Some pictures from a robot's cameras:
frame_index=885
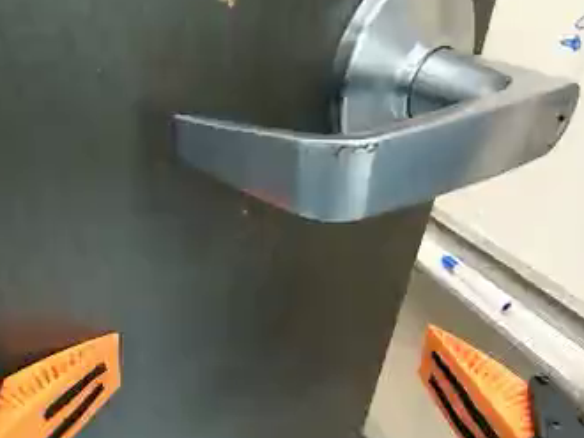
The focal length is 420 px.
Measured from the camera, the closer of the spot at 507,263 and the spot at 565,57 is the spot at 565,57.
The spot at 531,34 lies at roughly 56.5 cm from the camera.
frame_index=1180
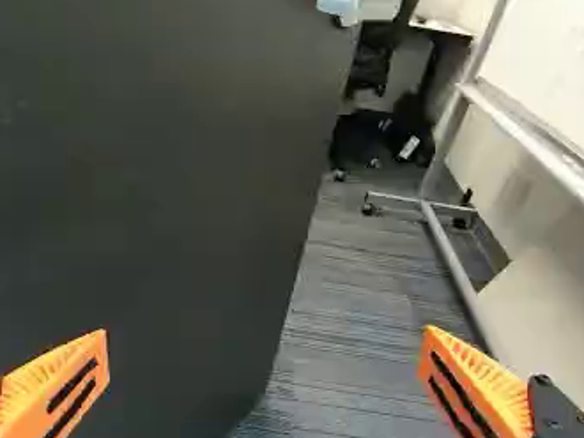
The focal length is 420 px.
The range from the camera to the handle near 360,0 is 58.7 cm.
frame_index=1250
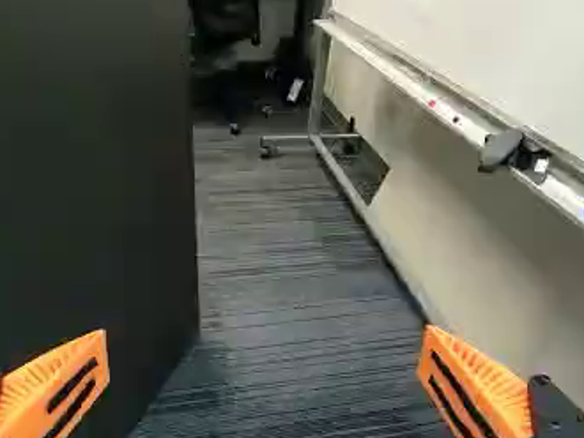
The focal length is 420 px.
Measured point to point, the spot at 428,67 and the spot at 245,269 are 86.8 cm apart.
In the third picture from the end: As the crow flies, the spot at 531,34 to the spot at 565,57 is 5.1 cm.
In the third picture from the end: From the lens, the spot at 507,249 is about 65.0 cm away.
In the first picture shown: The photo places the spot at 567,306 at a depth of 58.5 cm.
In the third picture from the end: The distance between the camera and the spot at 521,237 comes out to 62.9 cm.
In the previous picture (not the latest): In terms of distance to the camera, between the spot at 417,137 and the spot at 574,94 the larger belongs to the spot at 417,137.
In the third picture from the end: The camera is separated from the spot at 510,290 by 63.6 cm.
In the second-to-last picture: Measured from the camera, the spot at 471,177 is 214.9 cm away.
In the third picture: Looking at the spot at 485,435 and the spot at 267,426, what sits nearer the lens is the spot at 485,435.
